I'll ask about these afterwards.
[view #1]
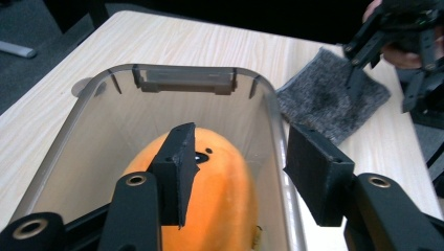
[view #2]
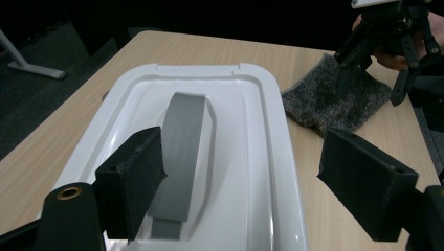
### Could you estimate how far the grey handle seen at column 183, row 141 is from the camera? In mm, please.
141

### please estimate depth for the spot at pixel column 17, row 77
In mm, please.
1617

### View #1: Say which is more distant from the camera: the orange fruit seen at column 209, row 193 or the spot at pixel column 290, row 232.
orange fruit seen at column 209, row 193

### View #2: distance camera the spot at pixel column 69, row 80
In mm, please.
1568

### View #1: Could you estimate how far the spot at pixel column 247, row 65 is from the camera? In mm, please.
419

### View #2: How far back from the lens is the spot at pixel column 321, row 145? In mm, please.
335

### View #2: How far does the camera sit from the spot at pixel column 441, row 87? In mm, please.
1305

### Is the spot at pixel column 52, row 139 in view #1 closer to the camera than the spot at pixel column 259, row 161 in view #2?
no

